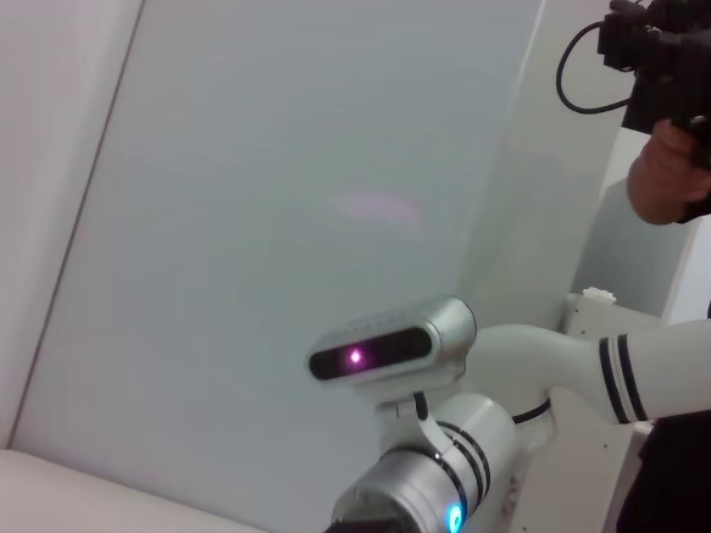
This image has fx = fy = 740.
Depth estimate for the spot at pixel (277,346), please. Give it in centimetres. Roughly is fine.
75 centimetres

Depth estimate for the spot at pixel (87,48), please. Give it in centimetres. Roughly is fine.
69 centimetres

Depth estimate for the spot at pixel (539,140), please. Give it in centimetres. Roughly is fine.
173 centimetres

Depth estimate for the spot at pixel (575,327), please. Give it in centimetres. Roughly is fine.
180 centimetres

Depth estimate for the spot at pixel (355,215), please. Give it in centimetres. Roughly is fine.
74 centimetres

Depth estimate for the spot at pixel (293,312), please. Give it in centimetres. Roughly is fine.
74 centimetres

